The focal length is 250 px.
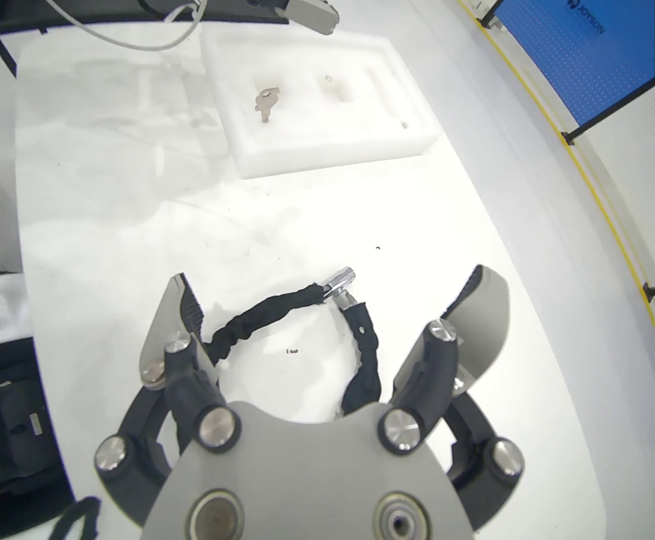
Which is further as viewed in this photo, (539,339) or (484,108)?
(484,108)

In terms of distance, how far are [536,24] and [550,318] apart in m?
2.487

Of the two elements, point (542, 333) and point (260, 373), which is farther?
point (542, 333)

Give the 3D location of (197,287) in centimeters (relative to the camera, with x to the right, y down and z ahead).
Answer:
(-11.7, 2.4, 24.5)

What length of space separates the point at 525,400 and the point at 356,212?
0.359 m

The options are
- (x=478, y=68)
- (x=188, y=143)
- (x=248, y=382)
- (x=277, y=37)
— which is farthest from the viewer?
(x=478, y=68)

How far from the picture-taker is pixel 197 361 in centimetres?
8.1

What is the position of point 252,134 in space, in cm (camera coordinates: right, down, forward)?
(-6.8, -13.9, 26.1)

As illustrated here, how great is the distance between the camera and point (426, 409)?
2.48 inches

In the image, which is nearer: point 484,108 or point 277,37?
point 277,37

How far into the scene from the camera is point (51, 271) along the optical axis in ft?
0.692

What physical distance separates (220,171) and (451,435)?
16.27 inches

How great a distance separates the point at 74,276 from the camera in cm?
21.6

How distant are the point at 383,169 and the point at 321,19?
7.80 inches

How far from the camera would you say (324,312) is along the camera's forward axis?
276mm

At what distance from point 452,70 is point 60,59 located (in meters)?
2.276

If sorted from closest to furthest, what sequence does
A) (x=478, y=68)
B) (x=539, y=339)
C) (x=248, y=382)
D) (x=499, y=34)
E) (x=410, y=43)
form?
(x=248, y=382), (x=539, y=339), (x=410, y=43), (x=478, y=68), (x=499, y=34)

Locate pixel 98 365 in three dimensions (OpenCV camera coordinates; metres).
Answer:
(-0.186, 0.088, 0.205)

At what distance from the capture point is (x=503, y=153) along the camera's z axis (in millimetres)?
1569

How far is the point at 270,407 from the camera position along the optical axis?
0.773 ft

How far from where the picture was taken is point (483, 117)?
1621mm

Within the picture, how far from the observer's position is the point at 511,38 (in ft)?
6.754

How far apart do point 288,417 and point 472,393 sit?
0.239 metres
